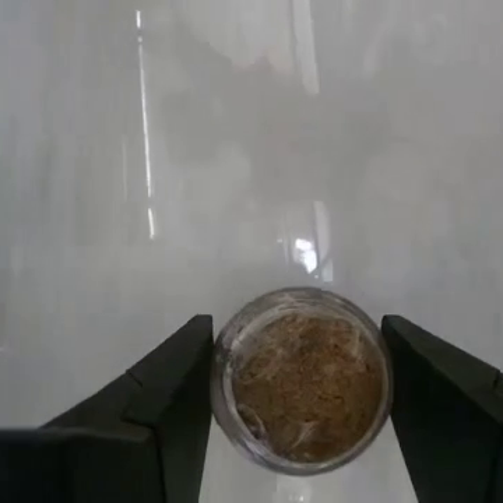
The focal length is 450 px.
Question: What's the actual width across the small round spice jar?
Answer: 3.6 cm

